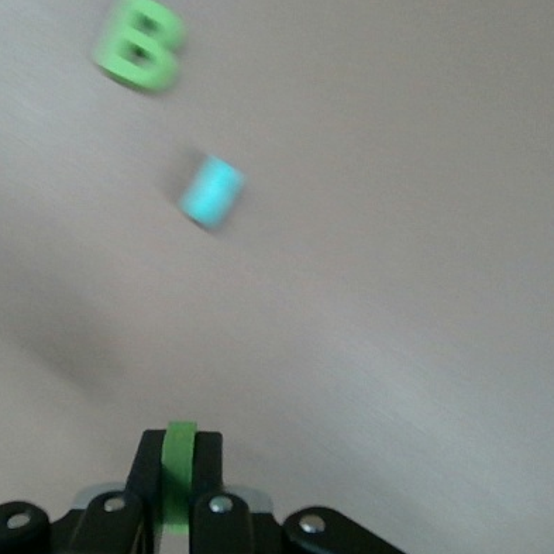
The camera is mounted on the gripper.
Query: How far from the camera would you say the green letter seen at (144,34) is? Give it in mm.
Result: Roughly 202 mm from the viewpoint.
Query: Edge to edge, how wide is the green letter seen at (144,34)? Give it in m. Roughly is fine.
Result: I'd put it at 0.03 m.
